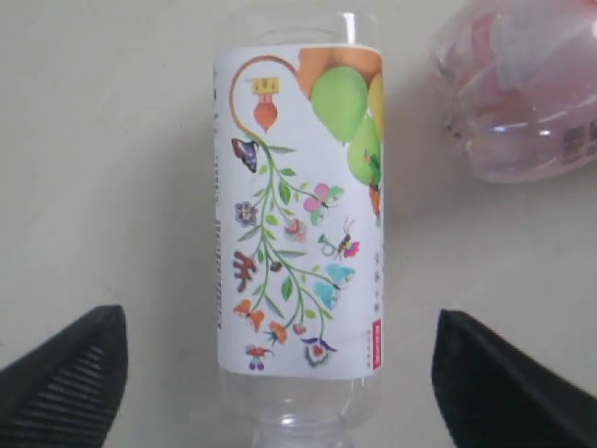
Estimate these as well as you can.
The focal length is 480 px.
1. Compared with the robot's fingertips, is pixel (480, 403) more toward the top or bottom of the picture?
bottom
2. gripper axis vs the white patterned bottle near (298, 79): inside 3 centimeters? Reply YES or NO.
NO
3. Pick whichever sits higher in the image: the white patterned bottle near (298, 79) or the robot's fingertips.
the white patterned bottle near (298, 79)
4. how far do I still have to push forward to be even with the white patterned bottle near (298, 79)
6.2 centimeters
